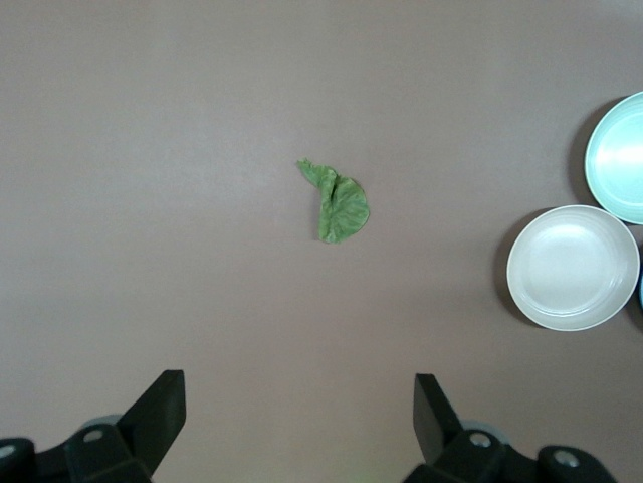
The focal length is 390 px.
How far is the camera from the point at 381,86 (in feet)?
1.974

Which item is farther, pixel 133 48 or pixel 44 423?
pixel 44 423

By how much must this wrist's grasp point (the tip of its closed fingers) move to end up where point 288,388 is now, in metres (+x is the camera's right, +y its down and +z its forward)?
(-0.052, 0.185, 0.508)

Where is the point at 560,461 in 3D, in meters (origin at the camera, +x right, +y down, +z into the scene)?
(0.058, 0.053, 0.095)

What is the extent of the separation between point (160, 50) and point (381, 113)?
0.365 meters

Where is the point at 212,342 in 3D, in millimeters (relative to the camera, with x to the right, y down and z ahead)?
(-193, 167, 670)

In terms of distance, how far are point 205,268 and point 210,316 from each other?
0.084 m

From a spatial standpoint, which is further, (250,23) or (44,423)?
(44,423)

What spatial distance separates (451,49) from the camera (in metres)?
0.589

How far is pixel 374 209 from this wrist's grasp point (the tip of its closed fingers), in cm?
48.6

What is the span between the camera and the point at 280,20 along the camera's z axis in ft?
1.963

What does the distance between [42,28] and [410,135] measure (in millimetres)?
612

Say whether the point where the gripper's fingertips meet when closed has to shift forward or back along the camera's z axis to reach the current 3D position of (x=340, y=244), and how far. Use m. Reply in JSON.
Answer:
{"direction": "forward", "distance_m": 0.472}

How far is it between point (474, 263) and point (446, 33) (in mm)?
356

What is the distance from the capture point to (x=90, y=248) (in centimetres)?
66.1

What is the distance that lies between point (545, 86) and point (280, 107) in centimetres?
40.6

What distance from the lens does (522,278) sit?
615 mm

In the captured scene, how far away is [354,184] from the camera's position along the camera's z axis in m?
0.609

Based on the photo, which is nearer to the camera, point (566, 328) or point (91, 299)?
point (566, 328)

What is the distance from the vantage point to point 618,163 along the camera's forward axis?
58.6 centimetres

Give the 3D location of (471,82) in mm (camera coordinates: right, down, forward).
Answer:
(225, -251, 593)

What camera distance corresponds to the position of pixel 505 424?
657 millimetres

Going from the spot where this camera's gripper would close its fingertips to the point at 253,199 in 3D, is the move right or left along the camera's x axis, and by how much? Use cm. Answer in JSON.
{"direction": "left", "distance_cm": 10.5}

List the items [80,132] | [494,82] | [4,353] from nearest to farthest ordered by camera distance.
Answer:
[494,82]
[80,132]
[4,353]

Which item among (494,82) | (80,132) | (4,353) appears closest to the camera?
(494,82)

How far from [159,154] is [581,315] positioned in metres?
0.728

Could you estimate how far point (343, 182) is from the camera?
0.612 meters
